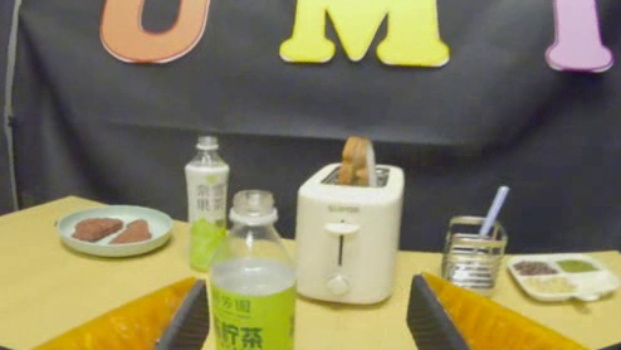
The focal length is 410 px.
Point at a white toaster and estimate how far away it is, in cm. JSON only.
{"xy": [347, 214], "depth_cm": 46.0}
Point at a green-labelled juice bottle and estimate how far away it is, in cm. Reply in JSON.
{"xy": [253, 268], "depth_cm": 24.2}
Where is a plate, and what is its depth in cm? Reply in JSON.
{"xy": [125, 212], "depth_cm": 68.0}
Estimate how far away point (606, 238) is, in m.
0.64
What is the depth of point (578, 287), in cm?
41.4
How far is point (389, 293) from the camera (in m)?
0.47
